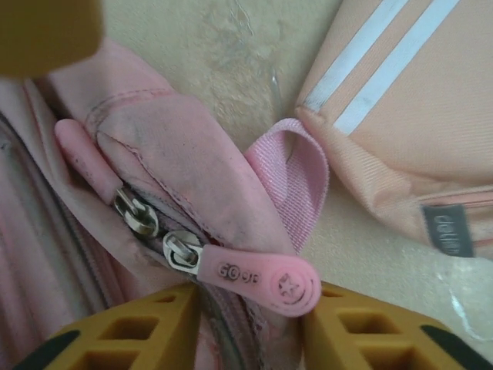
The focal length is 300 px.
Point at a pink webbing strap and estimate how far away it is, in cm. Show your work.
Location: (293, 175)
Opposite edges: (270, 129), (318, 217)
Size in the image = sqrt((318 - 270)**2 + (217 - 129)**2) = 100 px
True size ~ 3.7 cm
Distance = focal length * true size / size in the image = 300 * 3.7 / 100 = 11.1 cm
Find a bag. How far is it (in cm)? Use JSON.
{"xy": [394, 102], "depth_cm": 10.3}
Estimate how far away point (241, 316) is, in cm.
8.3
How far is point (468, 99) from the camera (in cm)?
10.1
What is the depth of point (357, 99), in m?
0.106
